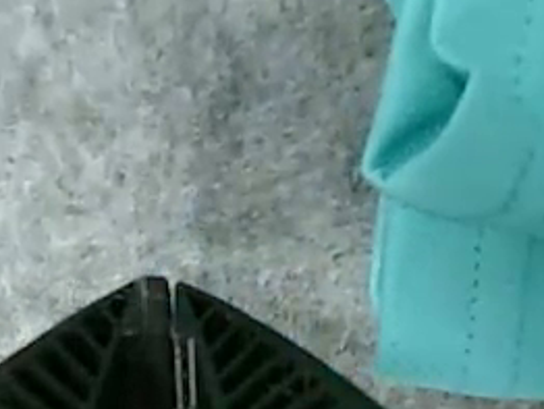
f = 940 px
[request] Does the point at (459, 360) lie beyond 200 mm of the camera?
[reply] no
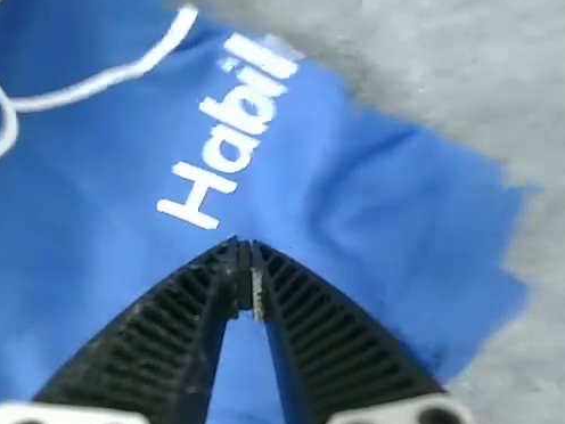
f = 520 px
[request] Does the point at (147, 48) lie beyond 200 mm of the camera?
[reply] no
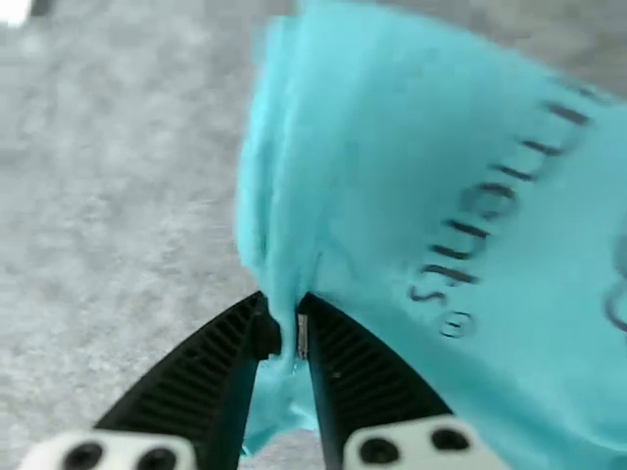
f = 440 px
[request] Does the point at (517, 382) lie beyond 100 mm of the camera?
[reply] yes
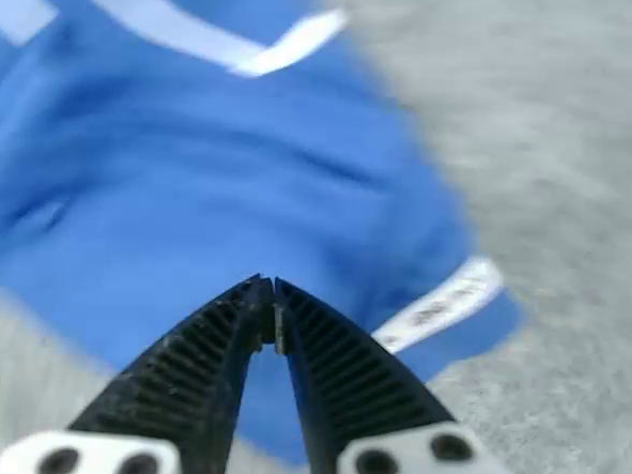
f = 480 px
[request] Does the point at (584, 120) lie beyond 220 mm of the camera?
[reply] no
